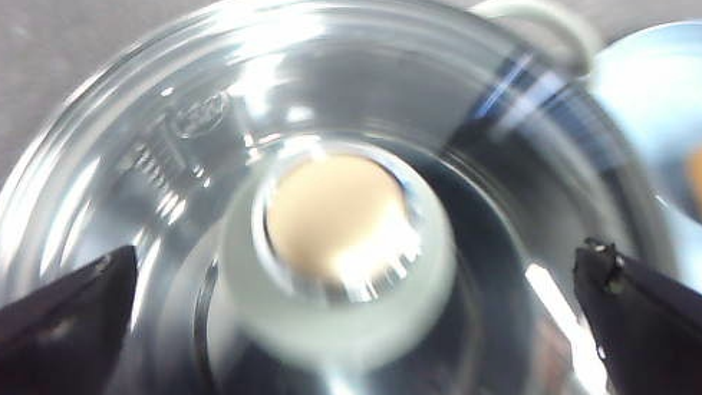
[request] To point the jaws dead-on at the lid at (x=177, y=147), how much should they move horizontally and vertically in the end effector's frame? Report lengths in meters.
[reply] 0.078 left and 0.033 down
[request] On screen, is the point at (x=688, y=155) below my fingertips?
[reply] no
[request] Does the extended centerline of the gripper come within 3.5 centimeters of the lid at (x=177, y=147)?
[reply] no
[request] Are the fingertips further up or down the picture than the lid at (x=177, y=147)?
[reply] down
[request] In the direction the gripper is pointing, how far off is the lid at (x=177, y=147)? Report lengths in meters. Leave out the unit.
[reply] 0.145
